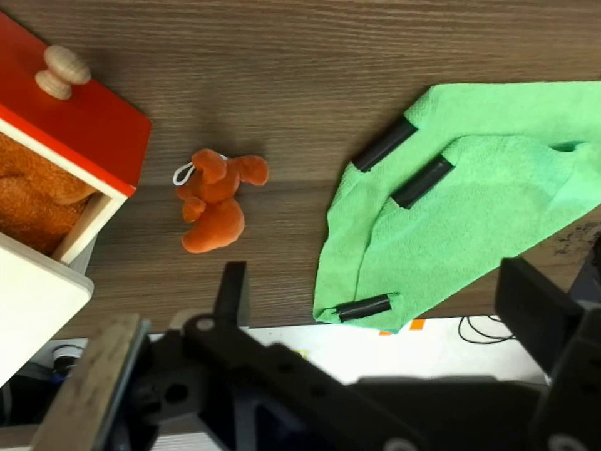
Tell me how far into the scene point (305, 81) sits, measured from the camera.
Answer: around 29.7 cm
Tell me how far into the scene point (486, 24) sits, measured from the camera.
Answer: around 28.5 cm
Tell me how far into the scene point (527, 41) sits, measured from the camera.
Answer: around 29.4 cm
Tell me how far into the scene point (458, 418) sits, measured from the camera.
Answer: around 8.6 cm
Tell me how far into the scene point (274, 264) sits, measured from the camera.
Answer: around 38.9 cm
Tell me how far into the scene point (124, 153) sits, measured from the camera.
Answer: around 24.2 cm
